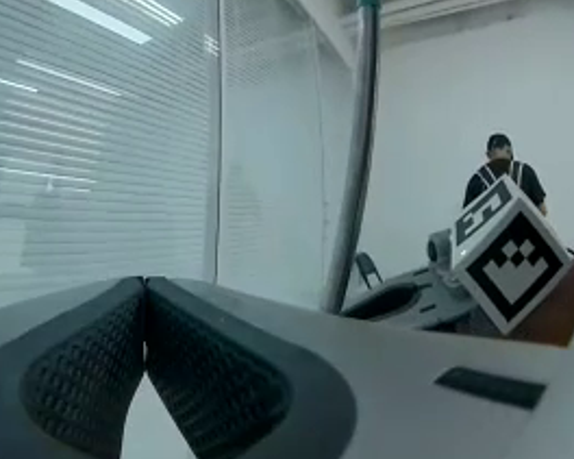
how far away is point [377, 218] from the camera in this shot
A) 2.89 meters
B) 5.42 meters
A
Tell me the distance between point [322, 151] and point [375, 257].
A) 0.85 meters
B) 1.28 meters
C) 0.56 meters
B
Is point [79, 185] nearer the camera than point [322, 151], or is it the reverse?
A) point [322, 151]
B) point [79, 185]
B
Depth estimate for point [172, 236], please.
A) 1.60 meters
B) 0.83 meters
B
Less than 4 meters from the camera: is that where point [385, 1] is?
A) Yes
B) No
A
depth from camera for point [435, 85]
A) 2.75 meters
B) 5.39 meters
A
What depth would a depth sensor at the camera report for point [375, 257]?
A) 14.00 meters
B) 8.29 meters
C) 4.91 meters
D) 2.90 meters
D
